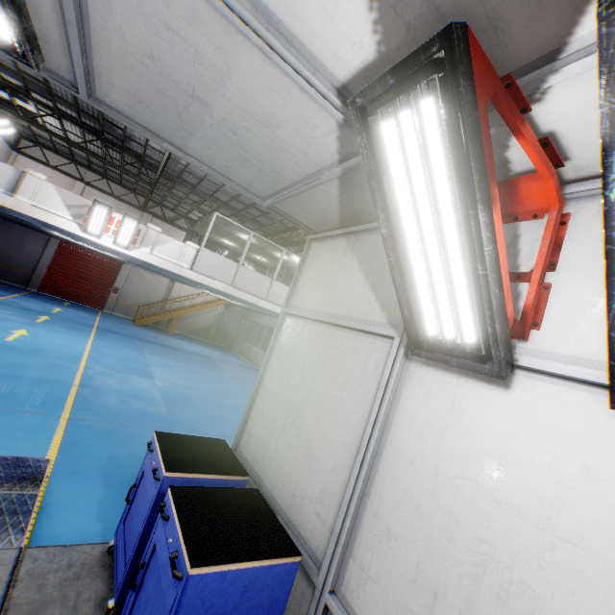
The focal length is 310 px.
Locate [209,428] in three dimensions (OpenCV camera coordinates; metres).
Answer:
(-2.47, 3.05, 7.77)

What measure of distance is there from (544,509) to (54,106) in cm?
2054

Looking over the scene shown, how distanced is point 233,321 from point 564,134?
2776cm

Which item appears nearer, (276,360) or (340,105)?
(340,105)

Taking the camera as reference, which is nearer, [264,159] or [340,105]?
[340,105]

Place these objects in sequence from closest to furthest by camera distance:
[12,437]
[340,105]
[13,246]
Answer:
[340,105], [12,437], [13,246]

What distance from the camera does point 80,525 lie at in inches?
140

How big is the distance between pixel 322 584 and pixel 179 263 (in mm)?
13707

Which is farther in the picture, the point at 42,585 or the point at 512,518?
the point at 42,585

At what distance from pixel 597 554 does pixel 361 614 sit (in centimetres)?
141

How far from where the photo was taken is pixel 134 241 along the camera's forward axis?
42.3 feet

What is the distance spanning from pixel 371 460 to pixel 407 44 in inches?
95.7

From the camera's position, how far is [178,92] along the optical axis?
2.28m

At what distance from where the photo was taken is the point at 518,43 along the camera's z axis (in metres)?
1.25

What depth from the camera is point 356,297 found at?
3.01 m

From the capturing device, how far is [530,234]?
190cm

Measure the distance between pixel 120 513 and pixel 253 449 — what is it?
208 cm

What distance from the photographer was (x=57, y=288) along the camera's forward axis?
2120 centimetres

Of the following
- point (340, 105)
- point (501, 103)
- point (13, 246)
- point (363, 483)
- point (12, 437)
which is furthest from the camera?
point (13, 246)

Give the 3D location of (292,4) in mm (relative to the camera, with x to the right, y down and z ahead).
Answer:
(-68, -1378, 1397)

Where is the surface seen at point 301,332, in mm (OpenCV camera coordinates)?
(-72, 295, 3562)

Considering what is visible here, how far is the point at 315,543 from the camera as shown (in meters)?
2.38

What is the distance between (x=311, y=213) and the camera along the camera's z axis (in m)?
3.57
